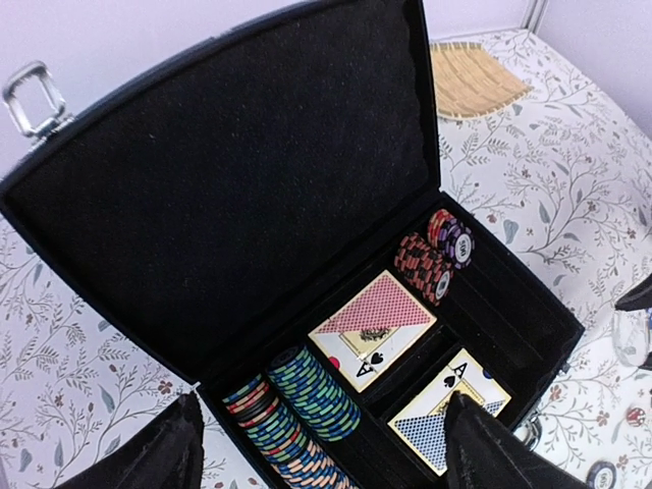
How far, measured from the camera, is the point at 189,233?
20.2 cm

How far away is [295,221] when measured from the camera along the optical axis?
9.94 inches

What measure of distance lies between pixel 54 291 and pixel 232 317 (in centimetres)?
26.2

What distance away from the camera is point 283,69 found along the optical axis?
18.7 centimetres

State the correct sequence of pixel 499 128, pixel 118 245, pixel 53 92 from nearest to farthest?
pixel 53 92 → pixel 118 245 → pixel 499 128

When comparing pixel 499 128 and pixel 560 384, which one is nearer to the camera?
pixel 560 384

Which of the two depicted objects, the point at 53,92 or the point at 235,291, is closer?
the point at 53,92

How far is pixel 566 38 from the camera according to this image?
1.793 ft

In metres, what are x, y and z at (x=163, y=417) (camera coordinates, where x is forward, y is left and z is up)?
(0.075, 0.041, -0.046)

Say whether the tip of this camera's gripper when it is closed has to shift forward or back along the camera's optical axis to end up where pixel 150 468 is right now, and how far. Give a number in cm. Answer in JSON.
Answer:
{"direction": "back", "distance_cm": 3.4}

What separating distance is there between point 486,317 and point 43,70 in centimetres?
36.7

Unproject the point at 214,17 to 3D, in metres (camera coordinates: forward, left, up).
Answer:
(0.369, 0.139, 0.284)

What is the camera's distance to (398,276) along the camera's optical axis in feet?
0.989

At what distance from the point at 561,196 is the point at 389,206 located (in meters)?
0.251

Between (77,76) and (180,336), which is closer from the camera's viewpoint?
(180,336)

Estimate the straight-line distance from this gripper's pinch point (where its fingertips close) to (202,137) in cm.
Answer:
15.3

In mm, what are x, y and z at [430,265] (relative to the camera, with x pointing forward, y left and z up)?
(286, -91, -22)

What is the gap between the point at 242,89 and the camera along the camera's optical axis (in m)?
0.179

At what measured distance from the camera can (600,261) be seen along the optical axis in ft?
1.070

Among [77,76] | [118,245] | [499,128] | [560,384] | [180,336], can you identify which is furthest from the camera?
[499,128]

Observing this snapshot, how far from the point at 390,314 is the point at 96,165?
0.241 metres

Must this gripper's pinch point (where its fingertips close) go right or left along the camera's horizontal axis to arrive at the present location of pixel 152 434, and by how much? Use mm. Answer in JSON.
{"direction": "left", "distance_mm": 41}

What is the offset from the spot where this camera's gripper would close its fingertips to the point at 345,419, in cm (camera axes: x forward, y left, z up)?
(14.2, -1.7, -8.2)

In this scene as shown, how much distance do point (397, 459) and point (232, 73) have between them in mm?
292

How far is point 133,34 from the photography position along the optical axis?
0.331 m

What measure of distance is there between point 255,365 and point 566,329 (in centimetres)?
28.7

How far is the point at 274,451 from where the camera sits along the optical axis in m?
0.223
